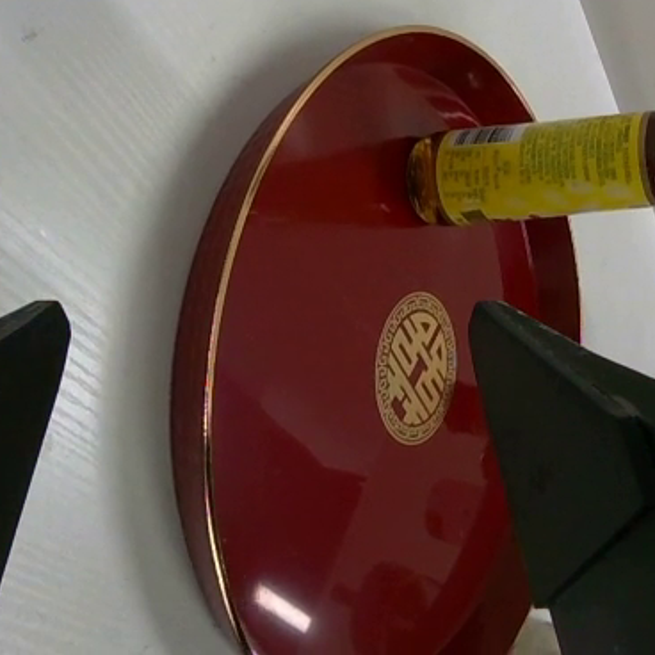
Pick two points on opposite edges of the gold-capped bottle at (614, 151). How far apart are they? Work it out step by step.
True size ≈ 3.5 cm
Endpoints: (611, 117), (619, 207)
Size in pixels = √((619 − 611)² + (207 − 117)²) = 90 px
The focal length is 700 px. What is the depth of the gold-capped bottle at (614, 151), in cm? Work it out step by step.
Distance from the camera = focal length × true size / size in pixels = 700 × 3.5 / 90 = 27.2 cm
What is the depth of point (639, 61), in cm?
55.9
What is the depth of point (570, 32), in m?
0.491
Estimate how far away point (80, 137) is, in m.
0.198
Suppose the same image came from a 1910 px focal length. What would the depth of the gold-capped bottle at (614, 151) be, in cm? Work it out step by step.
Distance from the camera = focal length × true size / size in pixels = 1910 × 3.5 / 90 = 74.3 cm
